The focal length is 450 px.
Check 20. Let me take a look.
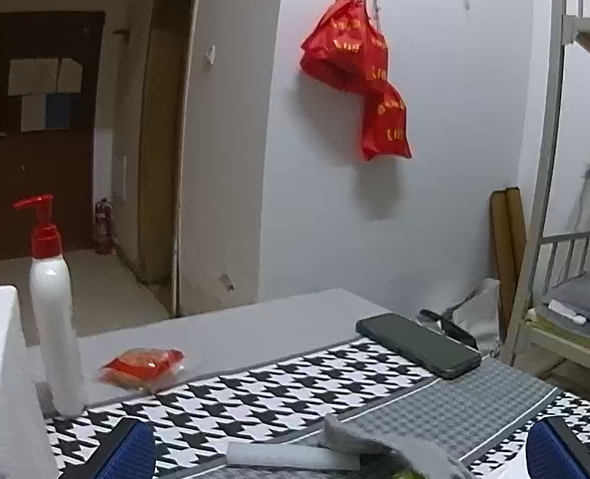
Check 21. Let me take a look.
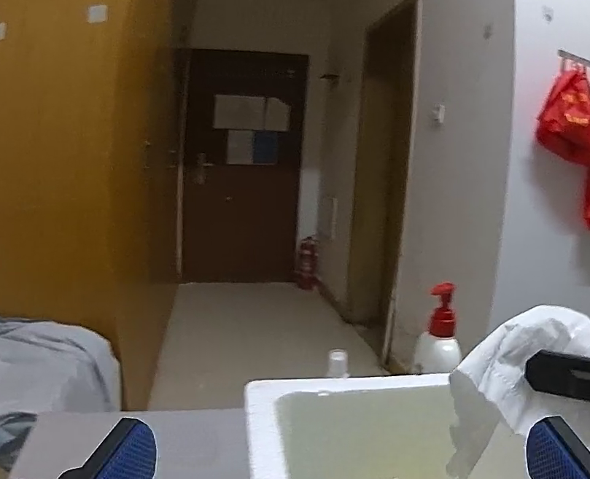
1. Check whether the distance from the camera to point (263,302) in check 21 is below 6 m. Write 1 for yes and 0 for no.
1
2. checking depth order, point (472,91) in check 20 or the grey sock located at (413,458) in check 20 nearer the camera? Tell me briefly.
Closer: the grey sock located at (413,458) in check 20
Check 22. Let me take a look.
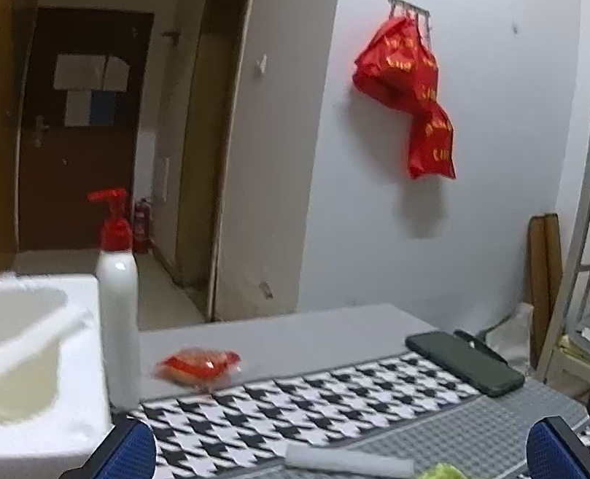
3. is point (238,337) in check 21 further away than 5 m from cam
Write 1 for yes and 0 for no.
0
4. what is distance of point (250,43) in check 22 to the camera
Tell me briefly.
Depth: 1.96 m.
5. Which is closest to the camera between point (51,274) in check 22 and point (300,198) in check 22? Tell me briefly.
Point (300,198) in check 22, by the look of it.
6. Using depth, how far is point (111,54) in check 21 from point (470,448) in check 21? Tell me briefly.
Roughly 1.39 m.
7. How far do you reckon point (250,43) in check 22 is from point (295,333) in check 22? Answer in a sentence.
I'd say 1.73 m.
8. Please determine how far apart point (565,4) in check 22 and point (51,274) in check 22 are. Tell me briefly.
About 3.70 m apart.
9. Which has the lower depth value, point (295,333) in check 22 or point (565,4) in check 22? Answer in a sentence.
I'd say point (295,333) in check 22.
